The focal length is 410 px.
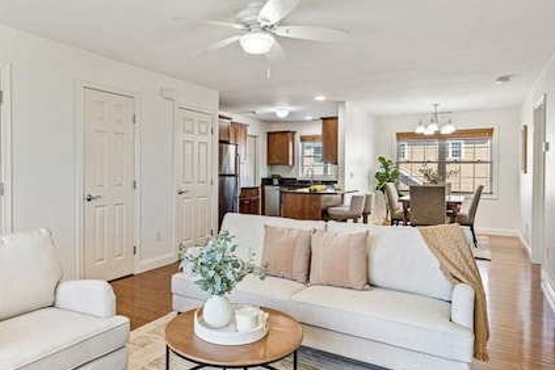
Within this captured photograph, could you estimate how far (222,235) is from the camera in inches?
85.5

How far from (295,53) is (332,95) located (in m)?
2.45

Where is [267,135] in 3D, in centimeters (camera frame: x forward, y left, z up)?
(987, 29, 119)

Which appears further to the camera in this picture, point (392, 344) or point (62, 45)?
point (62, 45)

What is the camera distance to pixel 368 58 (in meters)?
4.23

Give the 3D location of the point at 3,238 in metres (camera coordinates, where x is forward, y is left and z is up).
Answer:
(2.17, 1.53, -0.30)

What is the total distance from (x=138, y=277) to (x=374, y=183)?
19.0 feet

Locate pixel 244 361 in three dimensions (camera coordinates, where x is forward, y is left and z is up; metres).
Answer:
(1.69, 0.14, -0.71)

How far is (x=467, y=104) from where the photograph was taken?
24.4 ft

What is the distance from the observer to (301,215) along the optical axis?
6.41 m

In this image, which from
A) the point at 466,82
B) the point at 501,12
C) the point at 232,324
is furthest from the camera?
the point at 466,82

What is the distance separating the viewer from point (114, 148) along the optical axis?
4.23m

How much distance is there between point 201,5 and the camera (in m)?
2.72

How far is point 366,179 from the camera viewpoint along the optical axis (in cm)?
853

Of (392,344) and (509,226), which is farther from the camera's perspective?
(509,226)

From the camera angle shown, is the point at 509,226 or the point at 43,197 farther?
the point at 509,226

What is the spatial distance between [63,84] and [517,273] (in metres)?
5.30

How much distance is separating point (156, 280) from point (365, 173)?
17.1 ft

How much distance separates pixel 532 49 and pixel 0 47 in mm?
4620

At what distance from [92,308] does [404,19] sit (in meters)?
2.87

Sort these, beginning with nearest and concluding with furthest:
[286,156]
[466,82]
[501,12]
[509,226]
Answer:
[501,12] → [466,82] → [509,226] → [286,156]

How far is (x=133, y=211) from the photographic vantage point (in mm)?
4528

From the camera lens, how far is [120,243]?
435cm
